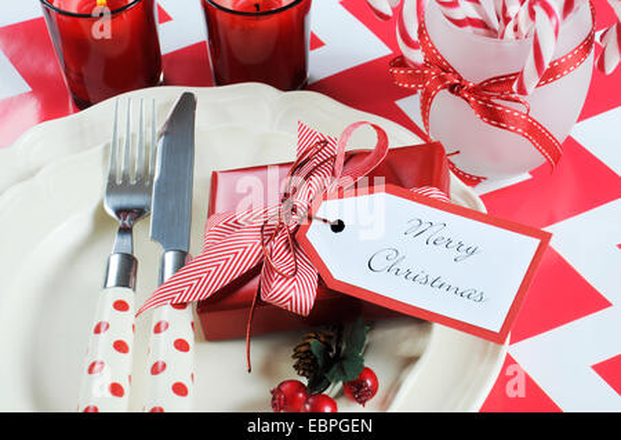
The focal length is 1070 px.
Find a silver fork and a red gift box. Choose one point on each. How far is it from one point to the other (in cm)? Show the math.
Silver fork: pixel (119, 268), depth ~ 57.2 cm
Red gift box: pixel (327, 302), depth ~ 55.4 cm
Gap across the image ~ 11.3 cm
Depth gap = 57.2 - 55.4 = 1.8 cm
Straight-line distance = sqrt(gap across the image**2 + depth gap**2) = sqrt(11.3**2 + 1.8**2) = 11.4 cm
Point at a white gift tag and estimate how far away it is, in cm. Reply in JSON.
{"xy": [424, 258], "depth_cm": 53.1}
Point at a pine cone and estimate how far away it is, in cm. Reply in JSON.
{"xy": [307, 352], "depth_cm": 55.3}
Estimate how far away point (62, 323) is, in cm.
58.4
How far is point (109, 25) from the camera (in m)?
0.63
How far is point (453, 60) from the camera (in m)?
0.58
